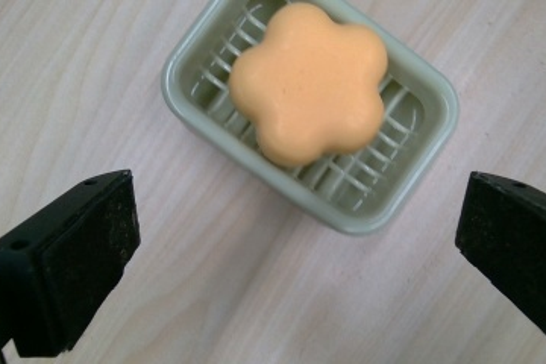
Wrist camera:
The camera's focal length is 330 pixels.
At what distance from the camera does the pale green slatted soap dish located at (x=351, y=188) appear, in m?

0.162 m

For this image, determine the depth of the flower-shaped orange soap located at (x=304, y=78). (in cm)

12.5 cm

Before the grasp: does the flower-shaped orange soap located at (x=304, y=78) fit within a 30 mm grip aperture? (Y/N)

N

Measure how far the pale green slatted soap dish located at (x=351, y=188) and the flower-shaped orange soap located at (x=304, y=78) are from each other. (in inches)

2.5 in

